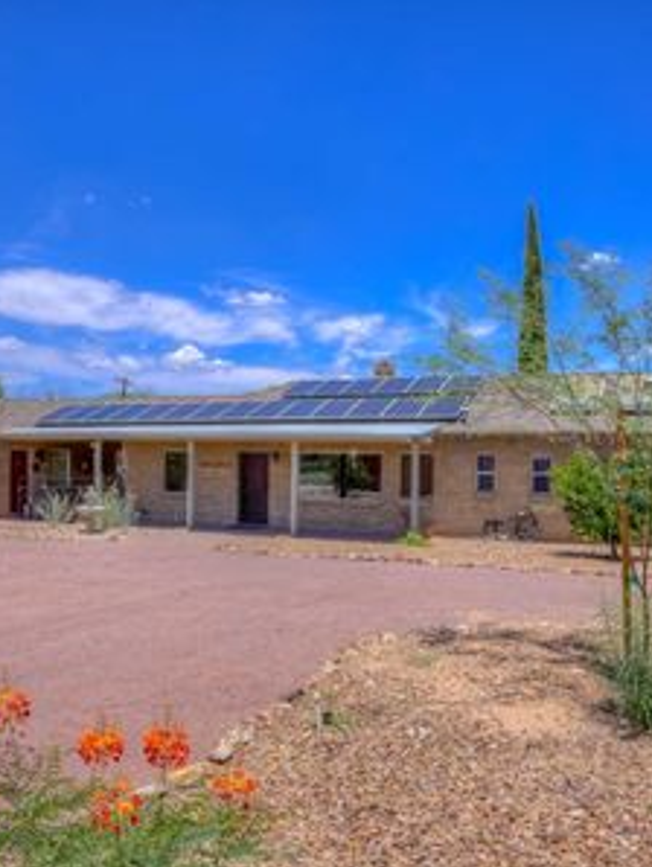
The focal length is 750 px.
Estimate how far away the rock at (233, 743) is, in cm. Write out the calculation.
Edge pixels: (212, 762), (250, 726)
Physical size ≈ 34.7 cm
Size in the image = √((250 − 212)² + (762 − 726)²) = 52 px
Depth = focal length × physical size ÷ size in the image = 750 × 34.7 ÷ 52 = 500.5 cm
